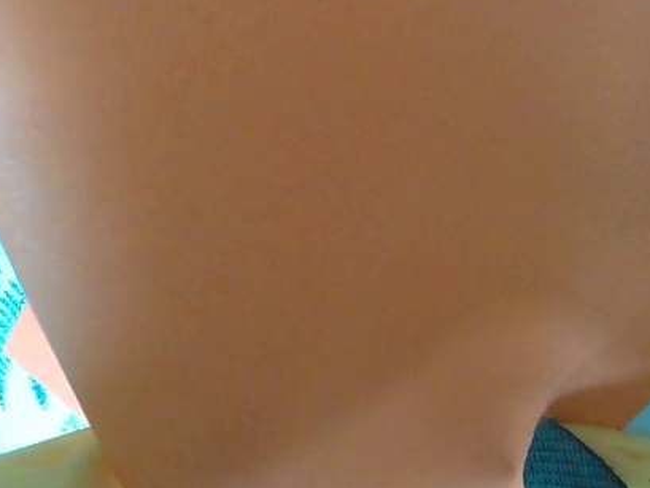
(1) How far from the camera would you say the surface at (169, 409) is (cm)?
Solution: Around 9.4 centimetres
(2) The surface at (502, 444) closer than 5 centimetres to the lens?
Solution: No
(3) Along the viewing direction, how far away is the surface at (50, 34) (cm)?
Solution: Around 7.8 centimetres
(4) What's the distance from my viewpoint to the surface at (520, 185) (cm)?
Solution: Around 8.0 centimetres
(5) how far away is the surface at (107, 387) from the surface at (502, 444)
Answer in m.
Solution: Around 0.059 metres
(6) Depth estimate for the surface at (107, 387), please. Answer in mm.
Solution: Around 93 millimetres
